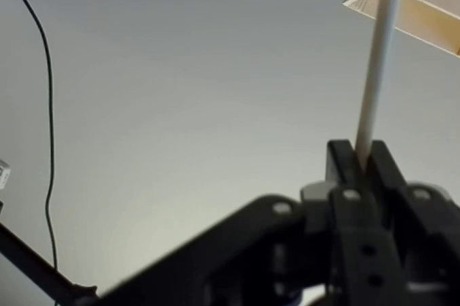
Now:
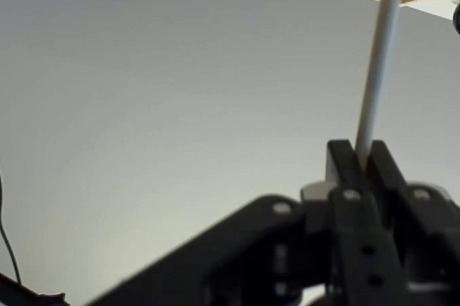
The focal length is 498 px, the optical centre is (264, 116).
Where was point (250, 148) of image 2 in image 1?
[285, 162]
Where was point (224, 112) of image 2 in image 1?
[265, 122]
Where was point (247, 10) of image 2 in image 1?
[301, 25]
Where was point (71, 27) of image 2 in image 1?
[129, 20]
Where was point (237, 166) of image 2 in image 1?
[269, 178]
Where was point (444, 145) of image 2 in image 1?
out of view
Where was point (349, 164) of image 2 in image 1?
on the gripper
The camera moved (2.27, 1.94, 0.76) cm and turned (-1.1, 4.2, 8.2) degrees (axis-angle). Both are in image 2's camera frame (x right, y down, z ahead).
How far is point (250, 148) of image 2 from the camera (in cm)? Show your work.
In image 1: (285, 162)
Lens distortion: small
With the camera's turn undone = (285, 162) rotated by (1.1, -4.2, -8.2) degrees = (254, 152)
Parallax in x = 254 - 250 = 4 px, too small to triangulate
Depth by eye ≈ 272.4 cm
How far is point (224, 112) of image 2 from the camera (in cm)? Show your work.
In image 1: (265, 122)
Lens distortion: small
With the camera's turn undone = (265, 122) rotated by (1.1, -4.2, -8.2) degrees = (229, 115)
Parallax in x = 229 - 224 = 5 px, too small to triangulate
Depth by eye ≈ 273.2 cm
